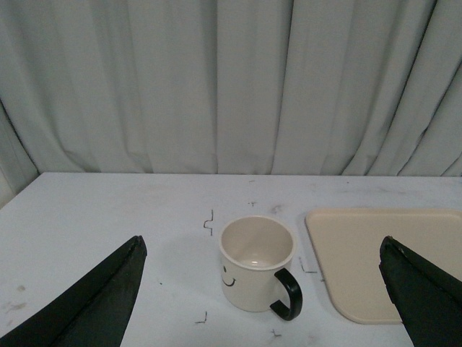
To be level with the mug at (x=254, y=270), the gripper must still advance 14 centimetres.
